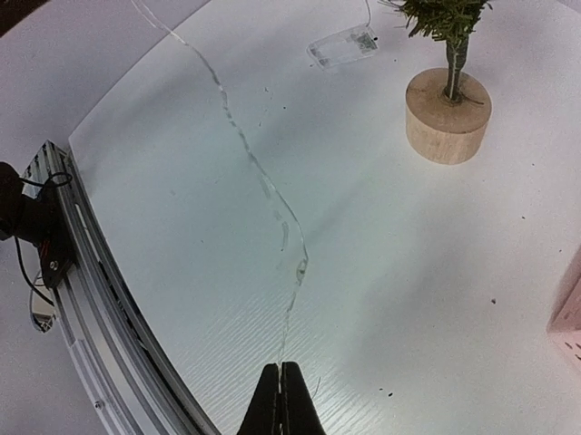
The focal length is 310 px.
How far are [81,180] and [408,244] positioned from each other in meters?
0.47

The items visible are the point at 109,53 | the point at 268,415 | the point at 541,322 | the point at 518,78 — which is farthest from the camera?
the point at 109,53

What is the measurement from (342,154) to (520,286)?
19.7 centimetres

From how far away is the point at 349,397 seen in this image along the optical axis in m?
0.21

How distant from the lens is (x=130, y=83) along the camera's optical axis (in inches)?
18.62

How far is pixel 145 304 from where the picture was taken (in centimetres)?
29.9

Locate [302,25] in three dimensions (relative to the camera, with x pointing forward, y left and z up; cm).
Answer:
(37.8, -2.6, 26.8)

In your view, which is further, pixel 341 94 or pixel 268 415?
pixel 341 94

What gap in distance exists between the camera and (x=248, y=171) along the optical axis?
0.31m

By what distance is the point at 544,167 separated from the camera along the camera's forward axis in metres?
0.21

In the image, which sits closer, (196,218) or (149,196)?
(196,218)

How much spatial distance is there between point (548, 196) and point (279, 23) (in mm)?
407

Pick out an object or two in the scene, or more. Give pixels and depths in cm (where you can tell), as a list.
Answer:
- table [263,182]: 30.2 cm
- wire [301,269]
- metal rail [101,299]: 30.9 cm
- small clear battery pack [341,45]

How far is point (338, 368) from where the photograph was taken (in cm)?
22.1

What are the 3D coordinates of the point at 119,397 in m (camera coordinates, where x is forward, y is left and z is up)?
(0.257, 0.171, -0.187)

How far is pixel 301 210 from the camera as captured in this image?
278 millimetres

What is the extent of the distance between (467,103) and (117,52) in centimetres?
55.7

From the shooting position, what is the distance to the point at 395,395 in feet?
0.65
